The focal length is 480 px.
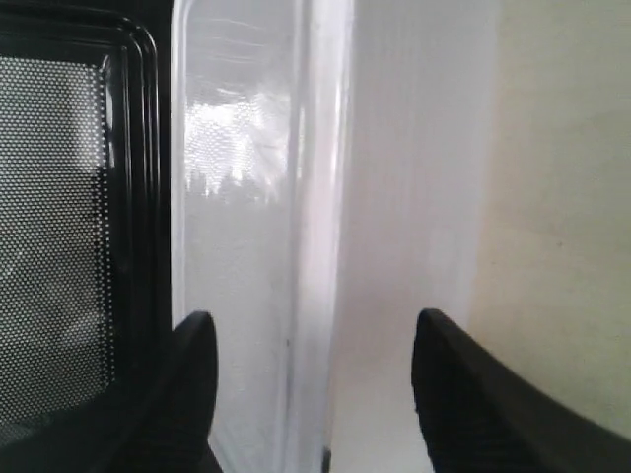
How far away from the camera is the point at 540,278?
0.134 metres

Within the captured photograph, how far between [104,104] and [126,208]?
0.058 metres

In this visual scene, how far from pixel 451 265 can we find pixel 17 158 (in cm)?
22.8

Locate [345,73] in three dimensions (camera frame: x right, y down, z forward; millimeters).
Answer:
(7, -31, 107)

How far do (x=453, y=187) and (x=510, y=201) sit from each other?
0.71 inches

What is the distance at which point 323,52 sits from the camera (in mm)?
105

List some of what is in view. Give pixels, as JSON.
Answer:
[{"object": "container", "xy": [325, 197]}]

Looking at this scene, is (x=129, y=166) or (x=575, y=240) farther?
(x=129, y=166)

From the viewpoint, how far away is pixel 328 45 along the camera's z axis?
10.5 centimetres

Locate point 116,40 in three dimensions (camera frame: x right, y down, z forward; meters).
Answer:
(-0.109, -0.096, 0.270)

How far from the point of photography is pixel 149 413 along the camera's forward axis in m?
0.073

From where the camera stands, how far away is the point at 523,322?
0.457 feet

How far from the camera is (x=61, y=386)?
0.279 metres

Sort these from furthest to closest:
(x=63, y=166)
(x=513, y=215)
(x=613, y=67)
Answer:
(x=63, y=166) → (x=513, y=215) → (x=613, y=67)

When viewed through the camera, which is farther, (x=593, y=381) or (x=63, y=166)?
(x=63, y=166)

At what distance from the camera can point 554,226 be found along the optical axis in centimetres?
12.9

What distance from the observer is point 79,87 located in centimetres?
26.5

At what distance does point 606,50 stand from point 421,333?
7.9 cm
